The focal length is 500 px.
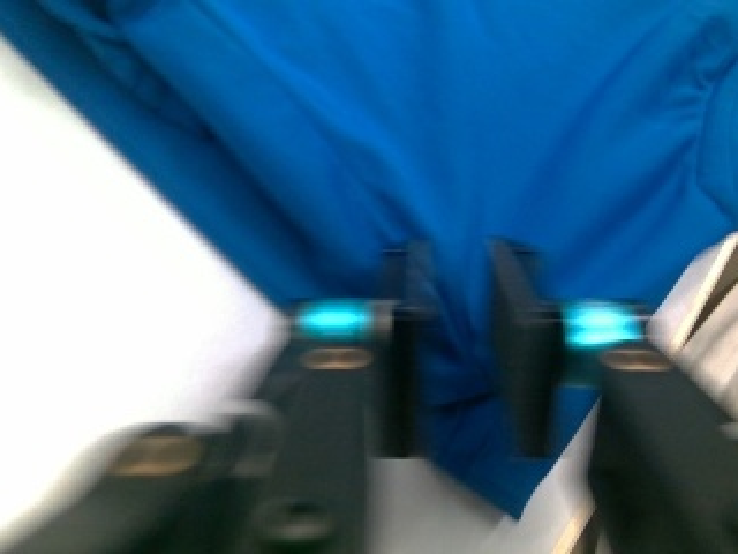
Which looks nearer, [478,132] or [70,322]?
[70,322]

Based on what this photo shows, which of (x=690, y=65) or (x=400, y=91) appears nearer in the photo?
(x=400, y=91)

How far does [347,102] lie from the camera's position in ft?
0.49

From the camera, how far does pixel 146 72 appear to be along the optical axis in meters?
0.14

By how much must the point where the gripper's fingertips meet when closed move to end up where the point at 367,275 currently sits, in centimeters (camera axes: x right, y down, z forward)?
(-1.9, -0.8, 1.8)

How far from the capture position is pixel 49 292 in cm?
13.1

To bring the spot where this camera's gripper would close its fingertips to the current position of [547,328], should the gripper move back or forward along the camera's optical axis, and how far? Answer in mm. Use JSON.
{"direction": "back", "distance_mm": 31}

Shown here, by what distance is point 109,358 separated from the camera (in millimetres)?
132

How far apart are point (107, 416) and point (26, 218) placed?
0.06 metres

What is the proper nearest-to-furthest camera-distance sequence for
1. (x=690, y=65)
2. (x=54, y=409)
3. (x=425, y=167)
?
(x=54, y=409)
(x=425, y=167)
(x=690, y=65)

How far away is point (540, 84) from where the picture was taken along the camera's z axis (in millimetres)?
169

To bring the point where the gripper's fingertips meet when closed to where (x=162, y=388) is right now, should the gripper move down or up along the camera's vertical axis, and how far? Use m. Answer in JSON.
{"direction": "down", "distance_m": 0.021}

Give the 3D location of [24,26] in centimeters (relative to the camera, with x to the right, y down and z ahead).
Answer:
(-8.8, -6.4, 13.5)

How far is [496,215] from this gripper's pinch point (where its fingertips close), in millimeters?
51

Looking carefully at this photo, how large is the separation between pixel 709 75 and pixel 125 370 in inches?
8.95

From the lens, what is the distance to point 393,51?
163 millimetres

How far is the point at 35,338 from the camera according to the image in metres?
0.13

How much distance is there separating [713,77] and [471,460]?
17.8cm

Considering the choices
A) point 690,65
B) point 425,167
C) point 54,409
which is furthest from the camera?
point 690,65

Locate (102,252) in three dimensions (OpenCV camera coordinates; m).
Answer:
(-0.070, -0.006, 0.138)

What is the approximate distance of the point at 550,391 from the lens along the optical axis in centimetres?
8.5

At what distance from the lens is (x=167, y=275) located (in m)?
0.14

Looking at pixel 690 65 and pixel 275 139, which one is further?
pixel 690 65

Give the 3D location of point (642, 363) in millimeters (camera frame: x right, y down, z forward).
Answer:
(41, 13, 72)

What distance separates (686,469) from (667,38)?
19.2cm

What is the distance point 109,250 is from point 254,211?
0.04 m

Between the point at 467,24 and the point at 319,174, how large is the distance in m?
0.09
